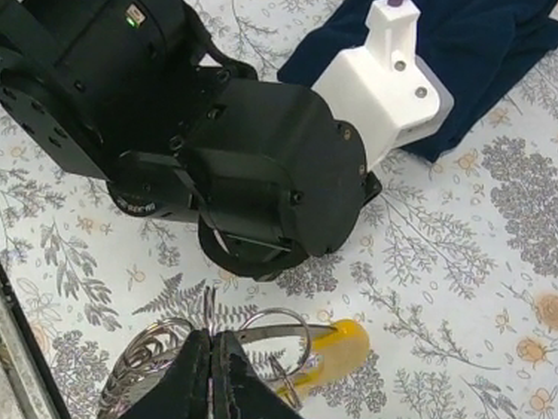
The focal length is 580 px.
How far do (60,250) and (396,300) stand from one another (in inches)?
10.40

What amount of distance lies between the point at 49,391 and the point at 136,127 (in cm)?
25.0

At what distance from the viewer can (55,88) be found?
21.3cm

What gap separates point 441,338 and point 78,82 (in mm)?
331

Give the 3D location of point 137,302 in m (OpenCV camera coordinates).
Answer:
(-0.107, 0.070, 0.430)

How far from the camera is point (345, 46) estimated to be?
52.3cm

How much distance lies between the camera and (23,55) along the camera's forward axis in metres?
0.20

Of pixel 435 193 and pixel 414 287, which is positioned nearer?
pixel 414 287

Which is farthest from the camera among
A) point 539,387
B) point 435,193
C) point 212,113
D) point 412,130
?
point 435,193

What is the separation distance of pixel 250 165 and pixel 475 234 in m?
0.31

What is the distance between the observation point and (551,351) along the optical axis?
44.5 cm

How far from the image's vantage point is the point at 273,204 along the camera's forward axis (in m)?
0.23

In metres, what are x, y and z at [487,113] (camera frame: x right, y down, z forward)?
(0.182, -0.083, 0.545)

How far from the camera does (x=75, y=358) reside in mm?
404

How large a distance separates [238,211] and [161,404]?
15.7cm

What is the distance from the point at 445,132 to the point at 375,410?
0.762 ft

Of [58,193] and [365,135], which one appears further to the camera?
[58,193]

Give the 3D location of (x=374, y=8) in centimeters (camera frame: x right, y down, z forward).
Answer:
(4.6, -9.9, 30.6)

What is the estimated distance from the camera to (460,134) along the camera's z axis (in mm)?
511

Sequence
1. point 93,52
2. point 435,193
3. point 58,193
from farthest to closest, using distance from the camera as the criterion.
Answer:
point 435,193
point 58,193
point 93,52

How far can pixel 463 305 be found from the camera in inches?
17.93

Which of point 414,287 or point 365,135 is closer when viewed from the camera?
point 365,135

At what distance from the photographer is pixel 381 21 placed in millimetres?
303
